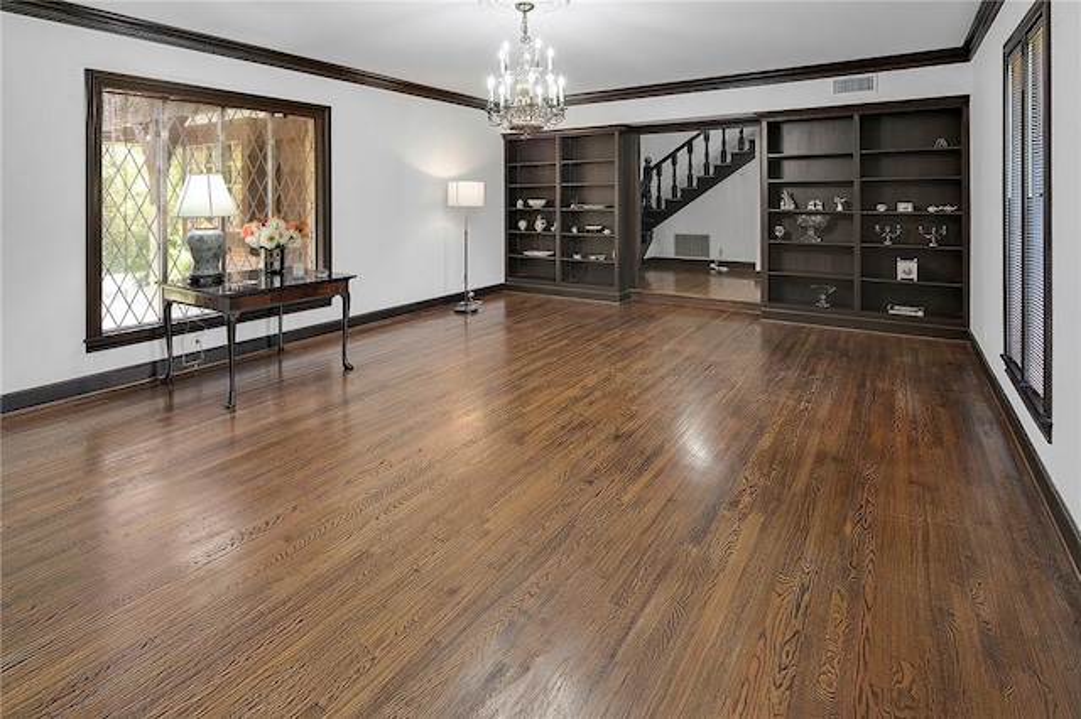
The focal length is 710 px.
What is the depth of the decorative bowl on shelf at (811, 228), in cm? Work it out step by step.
Edge pixels: (796, 220), (830, 220)
Real span ≈ 33.6 cm
Span in pixels = 830 - 796 = 34 px
Distance from the camera = focal length · real span / span in pixels = 710 · 33.6 / 34 = 701.6 cm
